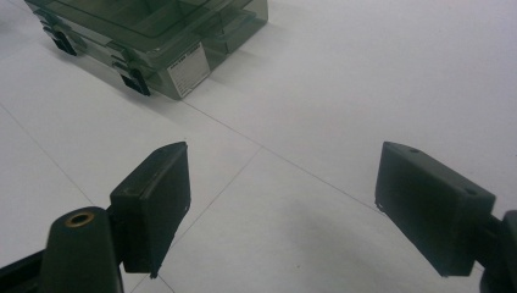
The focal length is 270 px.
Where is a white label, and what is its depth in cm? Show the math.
Position in the image: (189, 70)
Opposite edges: (174, 83), (205, 58)
Span in pixels = √((205 − 174)² + (83 − 58)²) = 40 px
True span ≈ 3.1 cm
Distance from the camera = focal length × true span ÷ span in pixels = 270 × 3.1 ÷ 40 = 20.9 cm
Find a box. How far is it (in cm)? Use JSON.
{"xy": [164, 39], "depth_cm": 17.4}
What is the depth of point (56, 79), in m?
0.246
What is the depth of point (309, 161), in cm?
16.3
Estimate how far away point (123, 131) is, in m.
0.198
